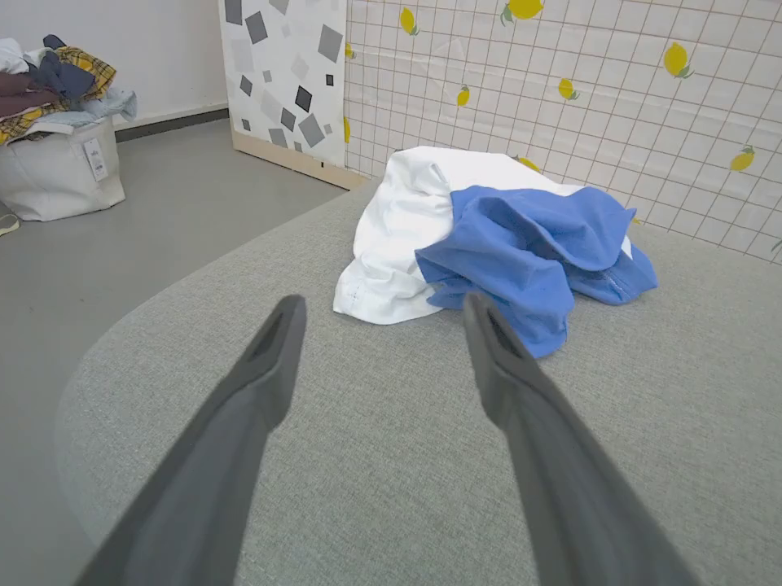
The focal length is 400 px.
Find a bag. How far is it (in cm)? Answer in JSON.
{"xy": [53, 176], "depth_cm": 105.0}
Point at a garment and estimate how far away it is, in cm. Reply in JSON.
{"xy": [527, 259], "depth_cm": 25.9}
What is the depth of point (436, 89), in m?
1.033
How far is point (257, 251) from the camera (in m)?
0.388
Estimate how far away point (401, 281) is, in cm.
31.0
